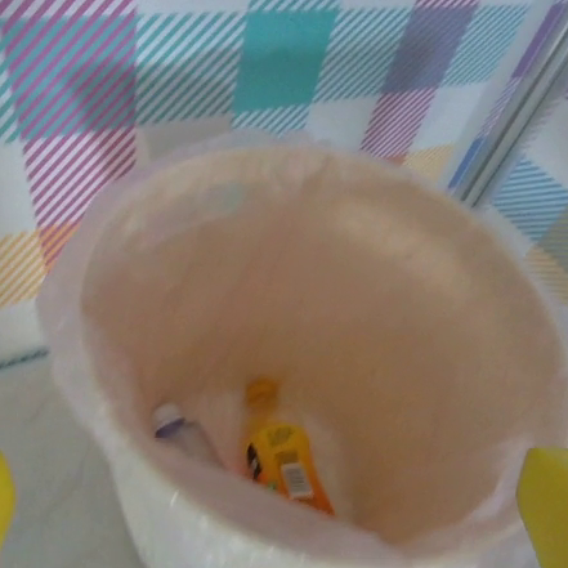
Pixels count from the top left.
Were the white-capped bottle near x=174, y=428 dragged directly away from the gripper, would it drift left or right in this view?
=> left
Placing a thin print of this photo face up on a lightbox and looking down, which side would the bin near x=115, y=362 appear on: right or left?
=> left
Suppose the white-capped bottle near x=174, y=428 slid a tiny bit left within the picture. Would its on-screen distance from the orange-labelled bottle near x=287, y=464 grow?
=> yes
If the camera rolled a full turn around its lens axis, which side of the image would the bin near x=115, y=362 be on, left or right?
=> left
